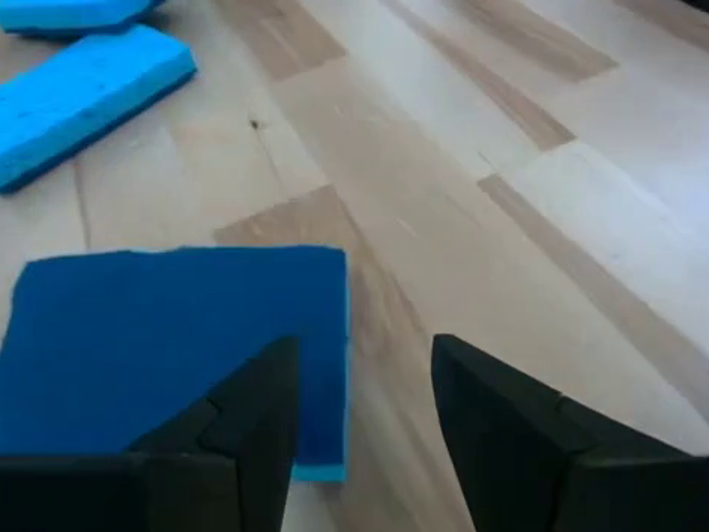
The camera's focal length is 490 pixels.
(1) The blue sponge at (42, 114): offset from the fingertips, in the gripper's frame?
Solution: 5.2 inches left, 1.9 inches up, 4.7 inches forward.
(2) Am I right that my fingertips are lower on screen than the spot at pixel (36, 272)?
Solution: Yes.
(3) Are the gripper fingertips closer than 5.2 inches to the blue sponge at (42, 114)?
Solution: No.
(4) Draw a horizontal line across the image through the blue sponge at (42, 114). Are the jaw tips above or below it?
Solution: Below.
